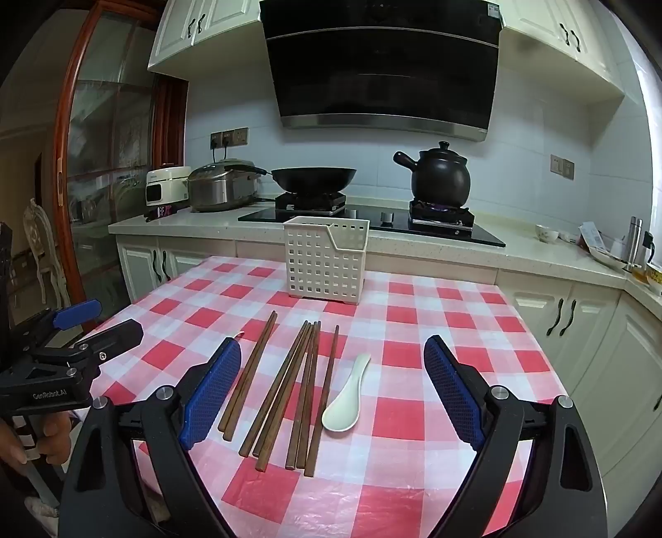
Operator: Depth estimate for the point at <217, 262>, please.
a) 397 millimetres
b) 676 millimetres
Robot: b
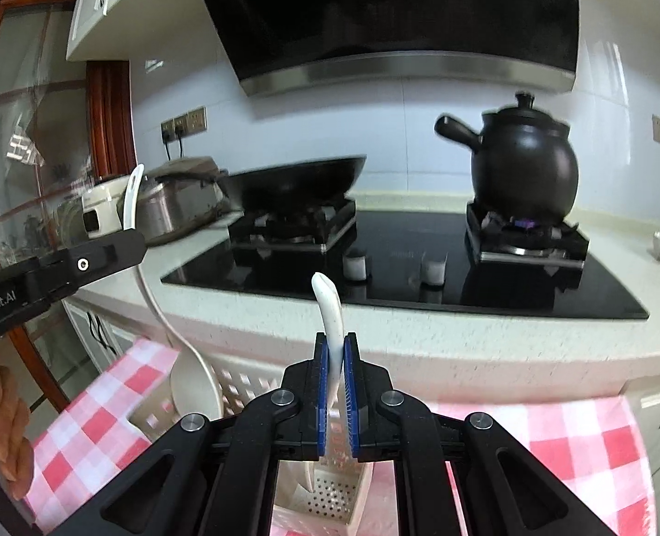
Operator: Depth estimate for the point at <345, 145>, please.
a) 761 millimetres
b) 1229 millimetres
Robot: a
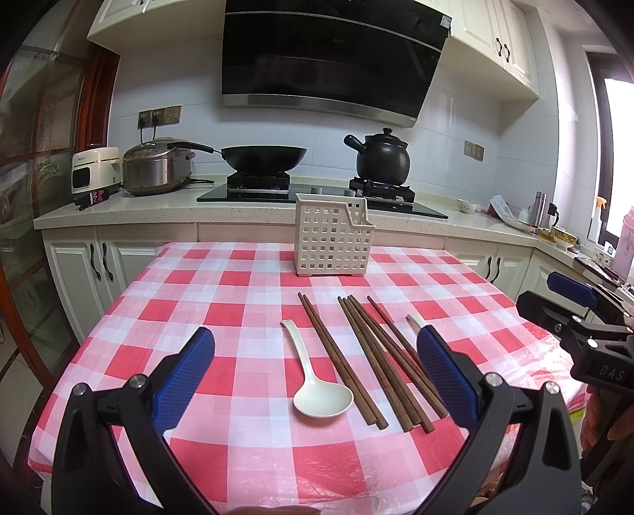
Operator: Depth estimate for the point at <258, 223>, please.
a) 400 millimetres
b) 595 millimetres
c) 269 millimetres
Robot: b
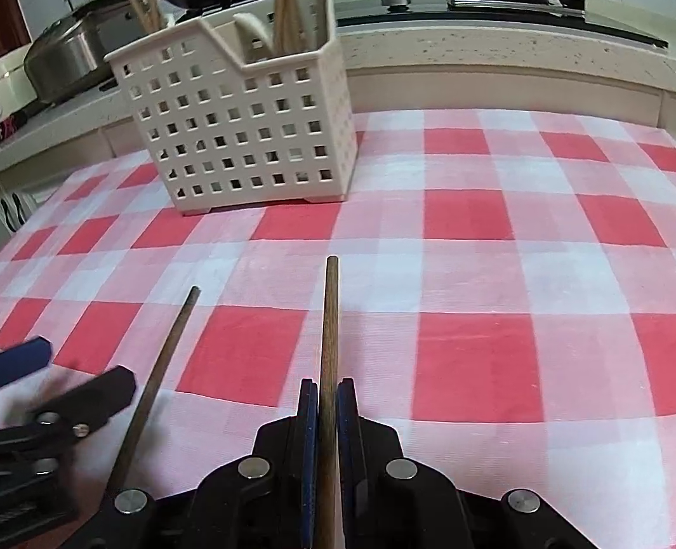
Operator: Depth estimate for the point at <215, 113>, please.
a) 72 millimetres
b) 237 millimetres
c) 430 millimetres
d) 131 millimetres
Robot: b
